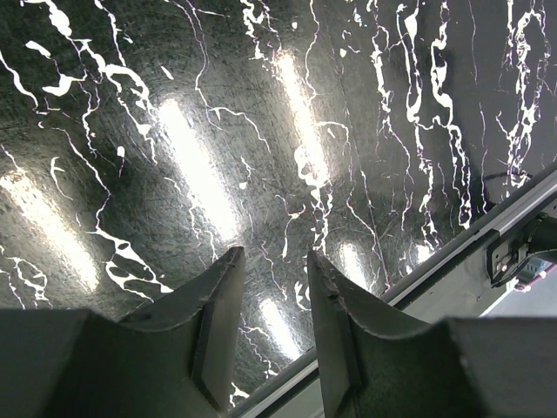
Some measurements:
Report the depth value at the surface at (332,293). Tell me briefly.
The distance between the lens and the surface at (332,293) is 9.3 cm.
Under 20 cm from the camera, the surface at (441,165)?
no
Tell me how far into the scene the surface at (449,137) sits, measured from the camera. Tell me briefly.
Relative to the camera, the surface at (449,137) sits at a depth of 36.8 cm.
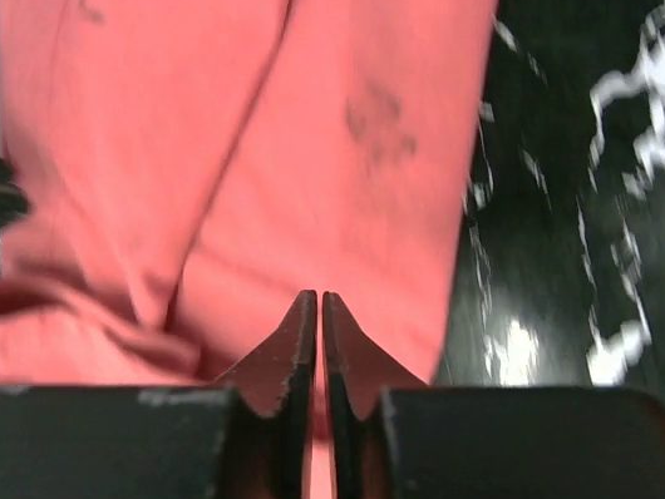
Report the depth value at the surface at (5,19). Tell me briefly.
The distance between the lens and the surface at (5,19) is 21.2 cm.
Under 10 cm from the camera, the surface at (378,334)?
no
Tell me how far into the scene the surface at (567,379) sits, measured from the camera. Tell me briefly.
Relative to the camera, the surface at (567,379) sits at a depth of 17.5 cm.
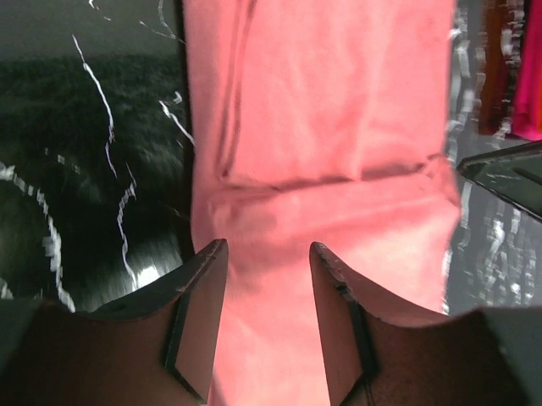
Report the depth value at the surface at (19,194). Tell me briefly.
The distance between the lens and the surface at (19,194) is 12.3 cm.
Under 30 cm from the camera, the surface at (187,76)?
yes
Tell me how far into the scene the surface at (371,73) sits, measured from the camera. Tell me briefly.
Relative to the camera, the surface at (371,73) sits at a depth of 20.6 cm.
